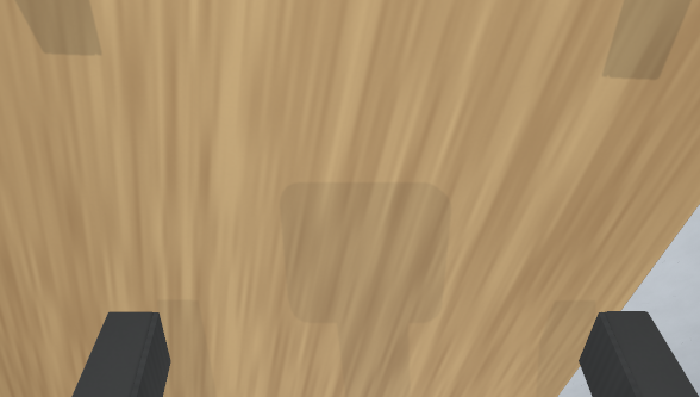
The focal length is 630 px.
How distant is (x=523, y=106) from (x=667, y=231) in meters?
0.054

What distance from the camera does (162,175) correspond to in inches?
5.47

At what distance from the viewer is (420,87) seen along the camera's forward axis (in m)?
0.125

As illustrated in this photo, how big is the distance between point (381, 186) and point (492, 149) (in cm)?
2.5

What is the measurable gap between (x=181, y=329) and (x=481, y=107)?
0.103m

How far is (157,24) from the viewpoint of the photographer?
0.116 meters

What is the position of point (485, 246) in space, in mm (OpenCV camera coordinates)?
(33, 12, 155)

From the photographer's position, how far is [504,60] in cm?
12.2

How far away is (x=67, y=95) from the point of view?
12.5 cm

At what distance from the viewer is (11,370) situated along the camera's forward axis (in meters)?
0.187

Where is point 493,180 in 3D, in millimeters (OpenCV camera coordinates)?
(32, -4, 141)

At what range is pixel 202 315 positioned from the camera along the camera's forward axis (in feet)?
0.562

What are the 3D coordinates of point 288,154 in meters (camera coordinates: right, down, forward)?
(-0.013, -0.009, 0.136)

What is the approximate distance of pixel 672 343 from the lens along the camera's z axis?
1.199 meters

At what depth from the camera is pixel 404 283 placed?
163 millimetres
